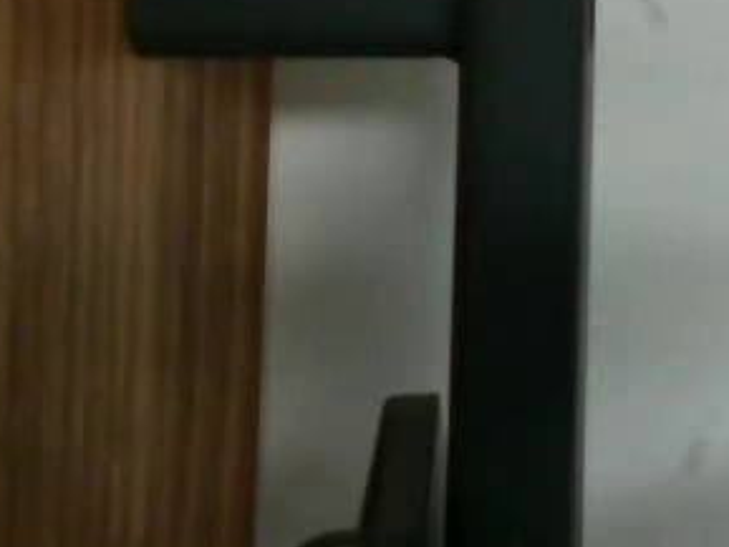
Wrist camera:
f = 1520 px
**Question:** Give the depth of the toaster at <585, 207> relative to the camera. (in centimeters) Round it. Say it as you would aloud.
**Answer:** Not in view.

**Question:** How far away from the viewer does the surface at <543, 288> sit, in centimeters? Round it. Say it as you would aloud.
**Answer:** Sixteen centimetres.

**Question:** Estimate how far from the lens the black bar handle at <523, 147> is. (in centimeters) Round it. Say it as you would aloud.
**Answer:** Seventeen centimetres.

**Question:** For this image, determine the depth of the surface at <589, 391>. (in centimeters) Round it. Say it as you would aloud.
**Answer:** Twenty-three centimetres.

